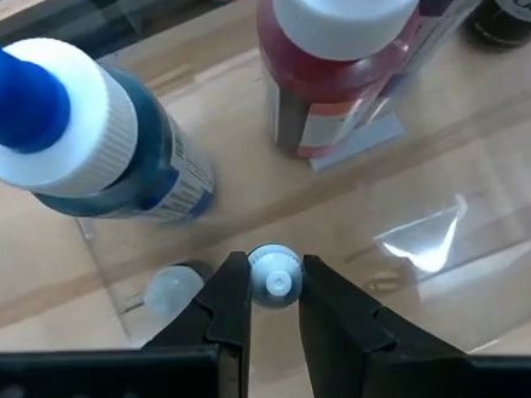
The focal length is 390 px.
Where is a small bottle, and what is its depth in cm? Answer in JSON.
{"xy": [74, 137], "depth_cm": 6.5}
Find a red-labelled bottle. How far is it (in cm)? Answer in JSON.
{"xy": [335, 29], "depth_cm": 6.6}
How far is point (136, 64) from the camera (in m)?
0.168
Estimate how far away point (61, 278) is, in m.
0.166
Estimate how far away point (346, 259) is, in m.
0.157
